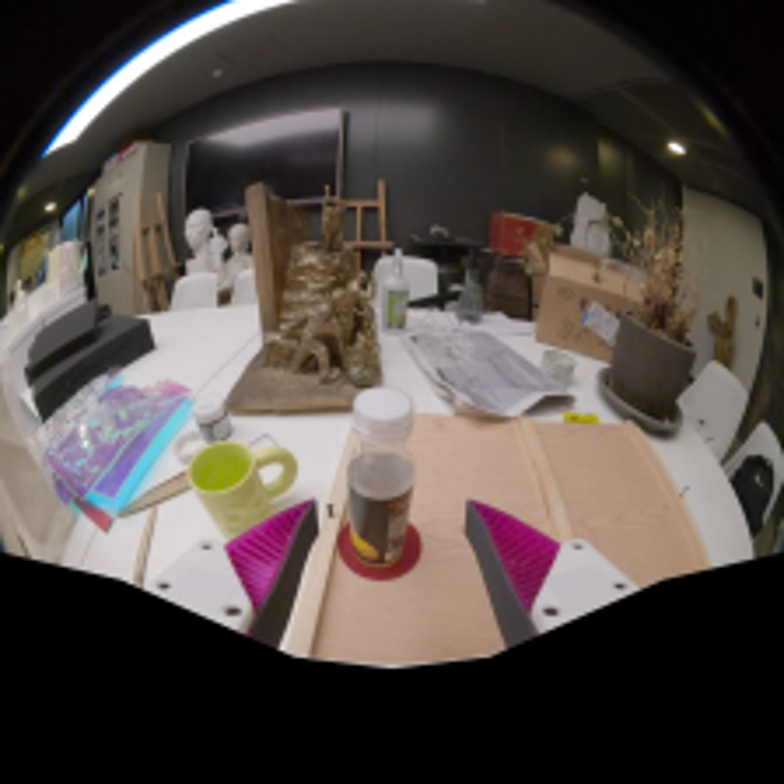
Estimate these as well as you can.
> If the yellow-green mug were dragged vertically to the bottom of the photo, would the bottom-right quarter contain it?
no
> From the camera's view, which of the two is not the leftmost: the white-lidded jar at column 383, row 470 or the yellow-green mug?
the white-lidded jar
